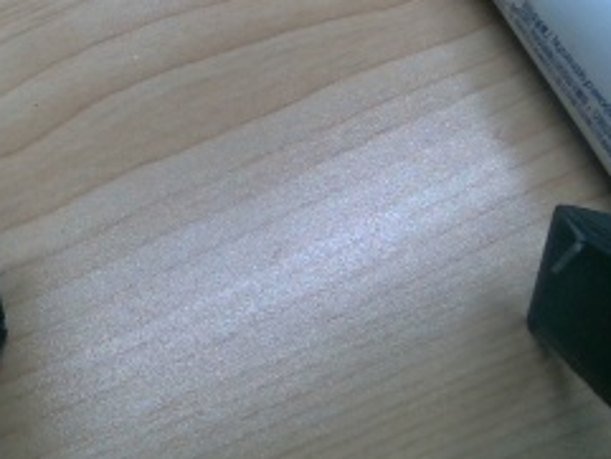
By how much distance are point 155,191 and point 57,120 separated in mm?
27

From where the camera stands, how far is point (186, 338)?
0.315 ft

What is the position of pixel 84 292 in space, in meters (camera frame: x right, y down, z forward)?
(-0.040, 0.012, 0.096)

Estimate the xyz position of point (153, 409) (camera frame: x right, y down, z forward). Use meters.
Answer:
(-0.026, 0.031, 0.091)

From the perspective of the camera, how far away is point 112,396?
0.090m

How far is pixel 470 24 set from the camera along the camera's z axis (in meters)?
0.134

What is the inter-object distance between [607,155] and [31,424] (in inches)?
4.56

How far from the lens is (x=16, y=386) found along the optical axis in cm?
8.8

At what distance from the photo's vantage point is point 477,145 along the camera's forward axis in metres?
0.121

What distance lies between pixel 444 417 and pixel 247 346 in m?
0.036

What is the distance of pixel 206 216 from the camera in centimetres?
10.5

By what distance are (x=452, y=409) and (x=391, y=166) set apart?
0.157ft

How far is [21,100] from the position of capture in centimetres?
10.9

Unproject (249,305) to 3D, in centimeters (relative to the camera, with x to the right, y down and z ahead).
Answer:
(-1.0, 1.4, 10.0)

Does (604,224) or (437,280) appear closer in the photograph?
(604,224)

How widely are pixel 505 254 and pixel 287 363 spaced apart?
0.048 meters

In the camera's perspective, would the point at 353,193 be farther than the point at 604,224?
Yes

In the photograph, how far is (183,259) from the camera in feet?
0.333

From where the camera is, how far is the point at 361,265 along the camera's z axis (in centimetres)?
10.6

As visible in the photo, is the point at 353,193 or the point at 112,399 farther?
the point at 353,193

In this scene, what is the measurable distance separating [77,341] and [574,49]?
0.108 m
